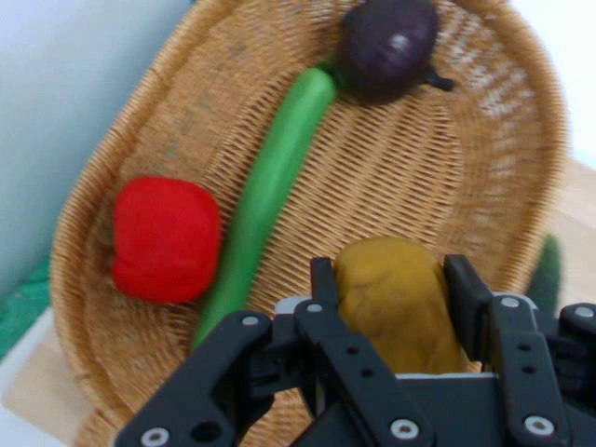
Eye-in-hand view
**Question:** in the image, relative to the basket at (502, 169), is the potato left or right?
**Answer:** Left

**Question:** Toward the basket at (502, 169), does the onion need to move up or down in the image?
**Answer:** Down

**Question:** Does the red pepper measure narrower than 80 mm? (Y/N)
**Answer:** Y

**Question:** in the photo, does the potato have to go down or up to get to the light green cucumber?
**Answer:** Up

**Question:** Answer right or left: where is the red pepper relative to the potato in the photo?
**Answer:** Left

